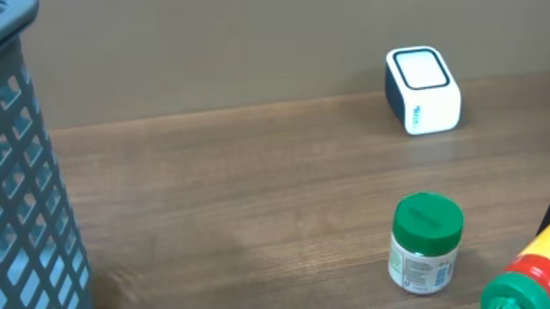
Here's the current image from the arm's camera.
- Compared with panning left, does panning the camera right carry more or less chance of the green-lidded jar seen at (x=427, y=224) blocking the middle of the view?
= more
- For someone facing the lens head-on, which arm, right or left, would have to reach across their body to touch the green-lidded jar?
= right
